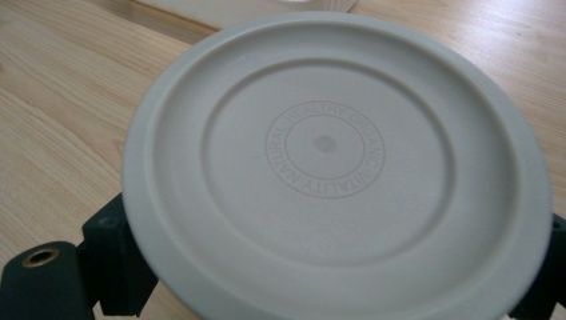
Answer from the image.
Question: Depth estimate for the spot at (112, 152), please.
Answer: Estimated at 18.6cm.

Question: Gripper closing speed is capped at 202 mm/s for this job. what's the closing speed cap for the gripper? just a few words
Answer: 202 mm/s

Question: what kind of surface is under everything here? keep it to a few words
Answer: light wood-grain tabletop

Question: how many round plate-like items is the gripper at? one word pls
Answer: One

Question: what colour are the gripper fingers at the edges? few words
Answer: black or very dark

Question: Quick sanity check: the round off-white container seen at (334, 154) more than 4.1cm out from the camera? Answer yes or no.
Answer: yes

